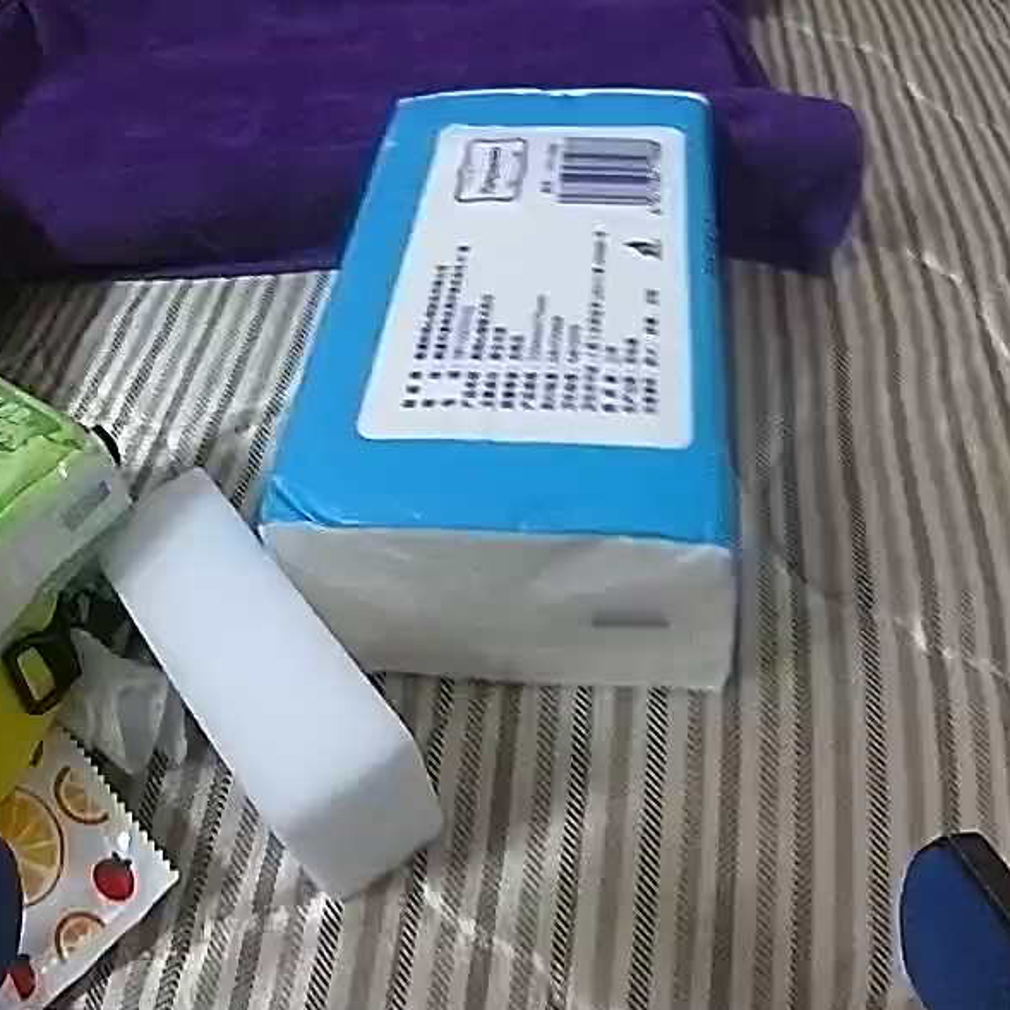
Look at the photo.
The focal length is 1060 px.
Question: Wiping the photo from its right edge toward its left edge, which gets reached sooner, the fruit-print packet at [93, 873] or the big blue tissue pack at [503, 479]?
Answer: The big blue tissue pack

Question: In a horizontally flipped copy of this photo, is the big blue tissue pack at [503, 479] to the right or left of the fruit-print packet at [93, 873]?
Answer: Left

